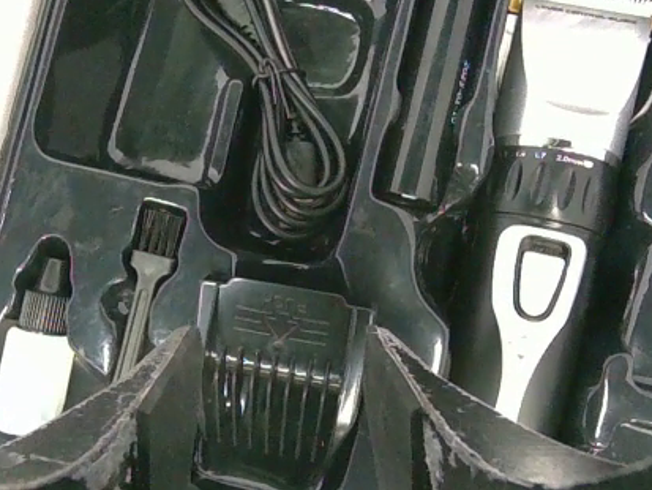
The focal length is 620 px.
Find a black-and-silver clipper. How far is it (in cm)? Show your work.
Location: (583, 33)
Edge pixels: (488, 186), (610, 215)
Apparent size = √((610 - 488)² + (215 - 186)²) = 125 px
Physical size ≈ 3.5 cm
Distance = focal length × physical size / apparent size = 620 × 3.5 / 125 = 17.4 cm
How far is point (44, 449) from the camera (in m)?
0.080
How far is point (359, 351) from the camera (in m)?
0.173
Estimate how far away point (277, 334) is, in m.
0.176
